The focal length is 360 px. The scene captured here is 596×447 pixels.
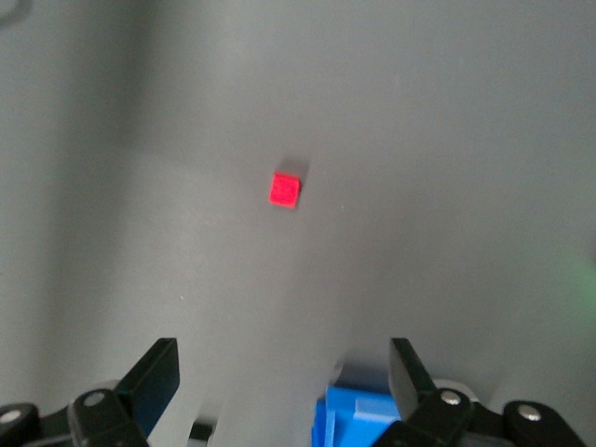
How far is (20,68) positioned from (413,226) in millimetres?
574

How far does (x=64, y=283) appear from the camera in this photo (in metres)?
0.551

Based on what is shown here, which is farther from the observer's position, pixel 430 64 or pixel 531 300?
pixel 531 300

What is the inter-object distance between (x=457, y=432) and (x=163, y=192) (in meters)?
0.492

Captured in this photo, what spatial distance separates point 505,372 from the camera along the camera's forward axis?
0.635 meters

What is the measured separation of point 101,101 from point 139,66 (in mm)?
71

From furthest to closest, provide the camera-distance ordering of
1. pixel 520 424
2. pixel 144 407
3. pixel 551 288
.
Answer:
pixel 551 288
pixel 144 407
pixel 520 424

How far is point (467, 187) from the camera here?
0.527 meters

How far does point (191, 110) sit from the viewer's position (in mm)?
478

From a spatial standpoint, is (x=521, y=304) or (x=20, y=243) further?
(x=521, y=304)

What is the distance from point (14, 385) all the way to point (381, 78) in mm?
763

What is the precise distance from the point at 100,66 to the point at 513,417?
1.782 ft

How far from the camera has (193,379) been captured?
24.31 inches

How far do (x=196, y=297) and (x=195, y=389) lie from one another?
18.4 centimetres

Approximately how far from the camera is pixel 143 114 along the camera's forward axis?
1.567ft

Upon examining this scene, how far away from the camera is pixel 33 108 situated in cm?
47.1

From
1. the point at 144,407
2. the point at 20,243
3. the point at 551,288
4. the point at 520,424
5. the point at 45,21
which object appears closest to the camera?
the point at 520,424

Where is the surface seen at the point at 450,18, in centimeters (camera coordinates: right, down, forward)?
(18.9, -26.1, 45.1)

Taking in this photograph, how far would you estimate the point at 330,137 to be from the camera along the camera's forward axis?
1.630 feet

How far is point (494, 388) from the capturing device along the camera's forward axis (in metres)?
0.648

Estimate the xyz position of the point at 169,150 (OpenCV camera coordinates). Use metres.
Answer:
(-0.179, -0.102, 0.493)

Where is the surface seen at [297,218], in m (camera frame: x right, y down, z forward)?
(-0.004, -0.010, 0.533)

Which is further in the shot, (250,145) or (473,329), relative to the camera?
(473,329)
